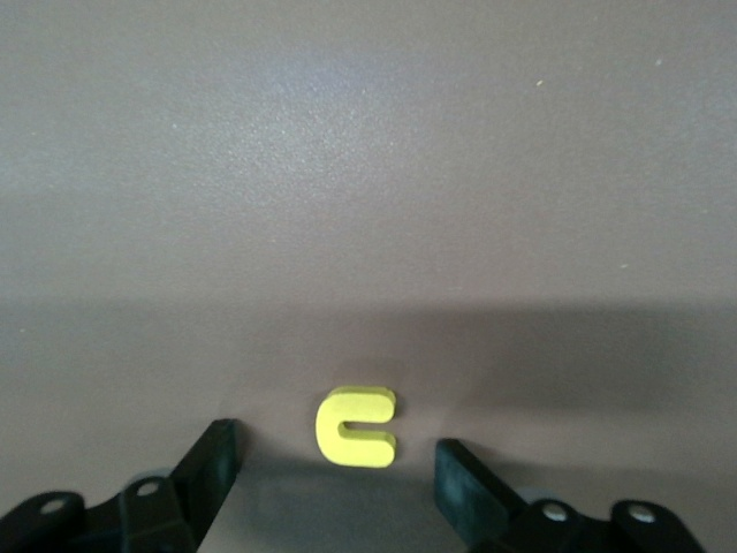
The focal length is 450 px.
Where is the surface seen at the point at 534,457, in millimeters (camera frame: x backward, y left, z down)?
(-136, -50, 55)

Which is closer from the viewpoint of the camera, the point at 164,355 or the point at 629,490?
the point at 629,490

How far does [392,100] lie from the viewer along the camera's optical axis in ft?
0.45

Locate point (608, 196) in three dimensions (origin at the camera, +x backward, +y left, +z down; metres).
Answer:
(-0.128, -0.068, -0.024)

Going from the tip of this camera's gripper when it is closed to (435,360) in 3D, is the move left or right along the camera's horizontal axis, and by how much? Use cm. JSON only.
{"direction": "right", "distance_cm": 3.1}

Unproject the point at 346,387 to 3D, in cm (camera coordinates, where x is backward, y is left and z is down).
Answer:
(-14.3, 0.8, 3.5)

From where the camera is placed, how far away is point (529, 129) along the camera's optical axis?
0.13 metres

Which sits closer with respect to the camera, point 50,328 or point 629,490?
point 629,490

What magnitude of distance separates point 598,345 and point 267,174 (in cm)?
11.4

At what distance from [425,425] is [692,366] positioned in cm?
8.0

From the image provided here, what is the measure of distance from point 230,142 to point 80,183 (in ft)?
0.19

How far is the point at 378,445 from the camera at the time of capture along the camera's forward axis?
13.7 centimetres

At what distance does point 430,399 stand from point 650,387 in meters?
0.07

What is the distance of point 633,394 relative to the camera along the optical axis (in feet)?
0.43

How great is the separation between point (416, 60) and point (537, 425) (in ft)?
0.38

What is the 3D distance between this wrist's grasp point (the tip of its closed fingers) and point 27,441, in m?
0.12

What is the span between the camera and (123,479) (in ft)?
0.53

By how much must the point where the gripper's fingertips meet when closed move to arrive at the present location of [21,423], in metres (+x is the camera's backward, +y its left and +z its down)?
(-0.001, 0.120, -0.006)

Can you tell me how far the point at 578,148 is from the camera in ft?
0.42

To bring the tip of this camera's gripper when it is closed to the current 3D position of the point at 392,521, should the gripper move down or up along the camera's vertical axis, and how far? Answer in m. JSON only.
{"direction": "down", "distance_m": 0.020}

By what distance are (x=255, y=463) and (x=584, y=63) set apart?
0.16m

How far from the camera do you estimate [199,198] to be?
0.485ft

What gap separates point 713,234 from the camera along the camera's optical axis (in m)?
0.12

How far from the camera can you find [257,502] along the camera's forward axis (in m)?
0.15
